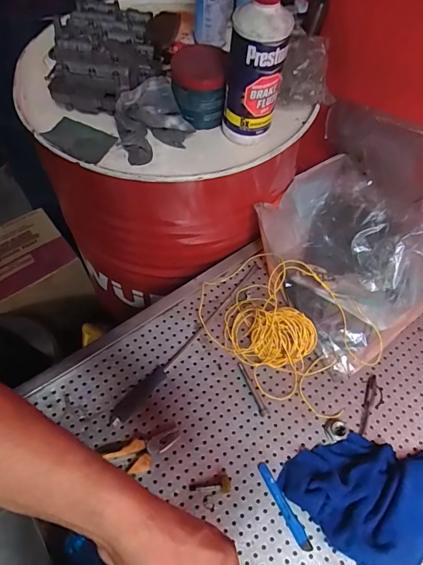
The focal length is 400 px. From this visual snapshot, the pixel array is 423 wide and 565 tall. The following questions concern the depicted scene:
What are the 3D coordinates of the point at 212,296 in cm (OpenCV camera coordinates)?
(0.2, 2.8, 78.6)

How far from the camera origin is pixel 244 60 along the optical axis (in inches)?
22.38

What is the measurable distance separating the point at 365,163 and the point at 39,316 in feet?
3.240

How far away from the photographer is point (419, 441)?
68.4cm

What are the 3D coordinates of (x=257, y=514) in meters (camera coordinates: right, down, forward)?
(0.069, 0.351, 0.611)

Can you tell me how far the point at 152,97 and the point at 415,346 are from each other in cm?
67.0

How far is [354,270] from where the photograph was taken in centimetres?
83.0

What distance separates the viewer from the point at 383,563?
0.575 metres

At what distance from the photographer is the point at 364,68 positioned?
85.2 cm

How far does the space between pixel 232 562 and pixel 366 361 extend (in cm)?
52.8

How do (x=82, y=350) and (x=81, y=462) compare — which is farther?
(x=82, y=350)

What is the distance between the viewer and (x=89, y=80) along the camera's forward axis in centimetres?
67.3

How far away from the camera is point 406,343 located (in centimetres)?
77.1

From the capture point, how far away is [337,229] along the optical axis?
845mm

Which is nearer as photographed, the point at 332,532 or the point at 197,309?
the point at 332,532

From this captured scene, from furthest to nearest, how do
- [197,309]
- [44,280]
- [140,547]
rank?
[44,280] → [197,309] → [140,547]

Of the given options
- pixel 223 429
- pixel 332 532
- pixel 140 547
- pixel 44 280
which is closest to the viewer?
pixel 140 547

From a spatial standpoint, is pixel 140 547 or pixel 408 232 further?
pixel 408 232

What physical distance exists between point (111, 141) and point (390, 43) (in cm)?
61.4

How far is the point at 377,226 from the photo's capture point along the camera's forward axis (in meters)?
0.816

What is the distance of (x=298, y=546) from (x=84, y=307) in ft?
2.867

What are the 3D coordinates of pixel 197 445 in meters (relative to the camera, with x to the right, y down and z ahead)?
(-0.023, 0.265, 0.656)

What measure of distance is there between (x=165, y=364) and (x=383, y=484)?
39.4cm
